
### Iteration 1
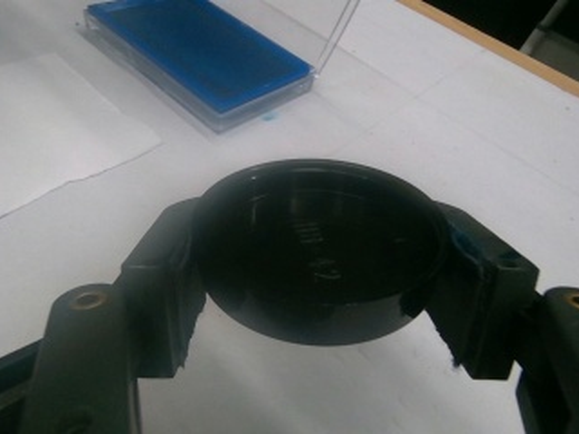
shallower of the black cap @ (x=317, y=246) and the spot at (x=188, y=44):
The black cap @ (x=317, y=246)
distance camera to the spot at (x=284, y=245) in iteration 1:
8.7 centimeters

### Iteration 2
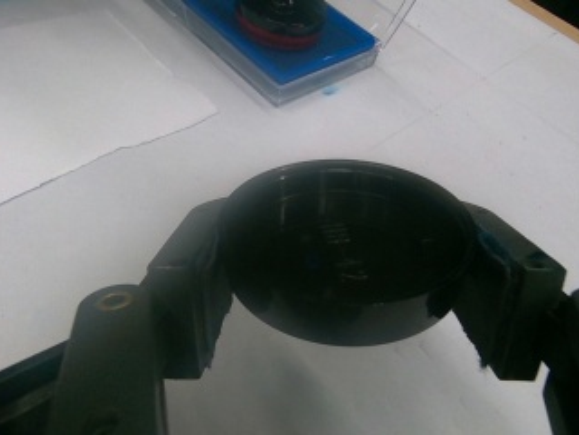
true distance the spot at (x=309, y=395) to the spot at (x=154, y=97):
15.7 centimeters

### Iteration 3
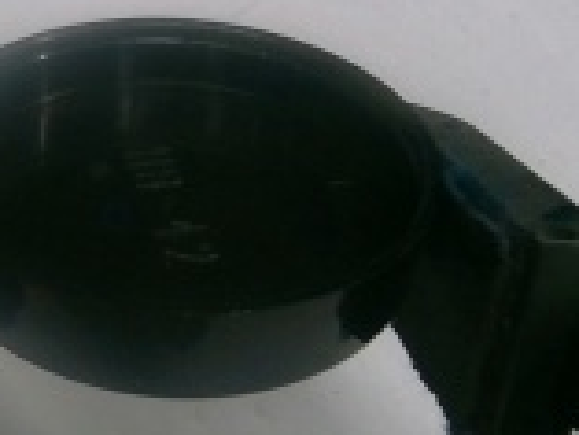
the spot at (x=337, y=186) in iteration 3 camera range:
8.7 centimeters
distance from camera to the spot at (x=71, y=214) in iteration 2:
15.4 centimeters
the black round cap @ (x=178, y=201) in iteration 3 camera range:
8.5 centimeters
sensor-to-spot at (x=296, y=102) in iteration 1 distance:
26.3 centimeters
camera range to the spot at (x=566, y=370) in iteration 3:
7.8 centimeters
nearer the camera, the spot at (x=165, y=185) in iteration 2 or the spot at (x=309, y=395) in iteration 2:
The spot at (x=309, y=395) in iteration 2
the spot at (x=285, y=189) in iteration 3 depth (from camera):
8.7 centimeters
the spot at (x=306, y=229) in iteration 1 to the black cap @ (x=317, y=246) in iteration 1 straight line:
0.6 centimeters
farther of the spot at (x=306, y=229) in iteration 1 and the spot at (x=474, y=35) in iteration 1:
The spot at (x=474, y=35) in iteration 1
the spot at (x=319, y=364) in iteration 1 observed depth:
15.2 centimeters
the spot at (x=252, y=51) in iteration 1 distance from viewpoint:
26.2 centimeters
